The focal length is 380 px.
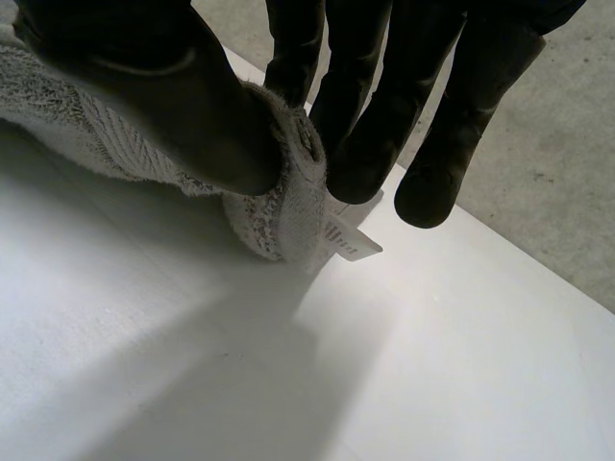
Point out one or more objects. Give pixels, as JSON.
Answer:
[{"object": "small white label", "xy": [351, 241]}]

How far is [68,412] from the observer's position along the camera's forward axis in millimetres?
126

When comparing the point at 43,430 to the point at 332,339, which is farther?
the point at 332,339

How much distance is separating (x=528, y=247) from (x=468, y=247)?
0.197 meters

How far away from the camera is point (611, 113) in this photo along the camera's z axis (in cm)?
51.5

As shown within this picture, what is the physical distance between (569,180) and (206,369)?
60.1cm

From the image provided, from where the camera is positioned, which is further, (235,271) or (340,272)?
(340,272)

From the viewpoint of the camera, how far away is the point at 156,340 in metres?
0.163

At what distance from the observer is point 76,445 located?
4.71 inches

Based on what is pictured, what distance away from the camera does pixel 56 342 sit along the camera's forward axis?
0.142 m

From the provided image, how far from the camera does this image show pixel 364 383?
0.666 ft

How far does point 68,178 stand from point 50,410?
0.139 meters

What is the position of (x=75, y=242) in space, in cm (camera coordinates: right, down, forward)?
(-11.1, 0.7, 18.3)

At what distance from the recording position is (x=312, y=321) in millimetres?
223

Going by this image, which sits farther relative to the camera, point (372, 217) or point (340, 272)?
point (372, 217)

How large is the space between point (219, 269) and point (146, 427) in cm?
9.7

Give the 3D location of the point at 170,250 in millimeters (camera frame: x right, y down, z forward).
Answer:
(-74, 13, 210)

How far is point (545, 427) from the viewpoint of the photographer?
0.815ft
